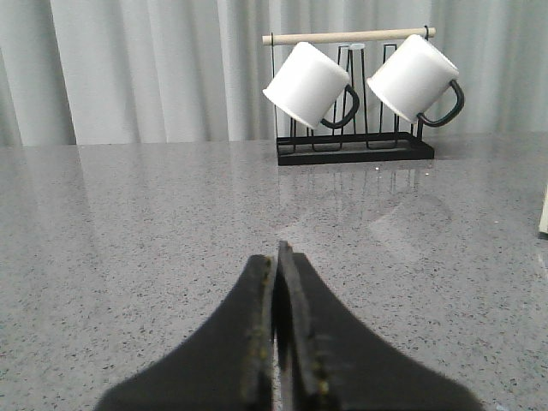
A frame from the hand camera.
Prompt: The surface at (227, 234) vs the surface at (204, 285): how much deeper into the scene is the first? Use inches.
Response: Roughly 3.2 in

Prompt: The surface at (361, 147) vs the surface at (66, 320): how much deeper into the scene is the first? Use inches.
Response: Roughly 16.2 in

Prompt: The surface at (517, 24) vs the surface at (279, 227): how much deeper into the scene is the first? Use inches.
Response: Roughly 12.5 in

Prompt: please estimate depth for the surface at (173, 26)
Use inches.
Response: Roughly 28.8 in

